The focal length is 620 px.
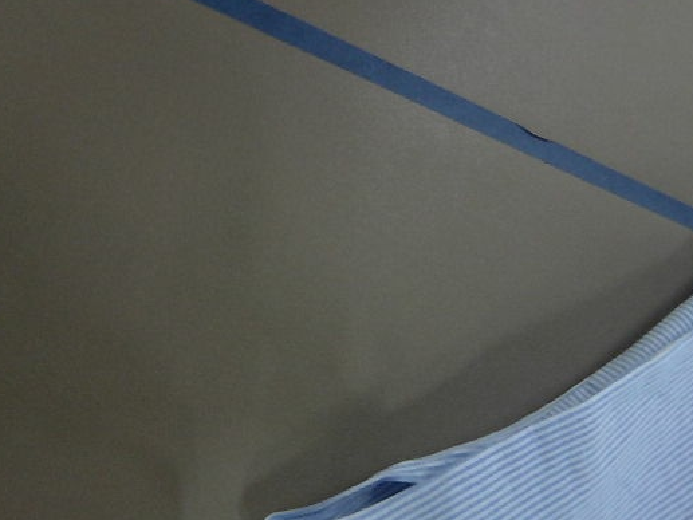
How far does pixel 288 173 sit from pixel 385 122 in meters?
0.039

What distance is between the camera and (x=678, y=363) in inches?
8.92

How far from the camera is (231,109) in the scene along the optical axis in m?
0.193

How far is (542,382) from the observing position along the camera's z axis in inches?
8.64

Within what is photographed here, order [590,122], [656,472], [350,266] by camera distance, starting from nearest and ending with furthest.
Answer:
[350,266] < [656,472] < [590,122]

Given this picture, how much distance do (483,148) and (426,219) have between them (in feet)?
0.118

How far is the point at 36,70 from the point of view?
173 mm

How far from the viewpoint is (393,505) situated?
0.176m

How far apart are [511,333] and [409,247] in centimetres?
4.9

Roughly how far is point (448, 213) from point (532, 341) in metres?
0.055

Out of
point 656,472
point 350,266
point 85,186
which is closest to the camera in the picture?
point 85,186

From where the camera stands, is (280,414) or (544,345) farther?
(544,345)

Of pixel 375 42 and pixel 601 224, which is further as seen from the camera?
pixel 601 224

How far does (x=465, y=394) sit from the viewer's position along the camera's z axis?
0.207 m

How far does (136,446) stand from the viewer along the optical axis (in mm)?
167

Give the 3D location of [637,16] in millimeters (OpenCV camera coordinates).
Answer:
(123, -103, 260)

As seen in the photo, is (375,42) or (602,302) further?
(602,302)

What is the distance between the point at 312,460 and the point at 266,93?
0.113 m

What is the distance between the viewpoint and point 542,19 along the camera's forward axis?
0.240 meters

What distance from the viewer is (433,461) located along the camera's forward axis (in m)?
0.188

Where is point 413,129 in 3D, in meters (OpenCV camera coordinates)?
(0.023, -0.045, 0.214)

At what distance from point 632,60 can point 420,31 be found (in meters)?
0.099

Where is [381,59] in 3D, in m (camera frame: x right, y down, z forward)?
(0.012, -0.068, 0.213)
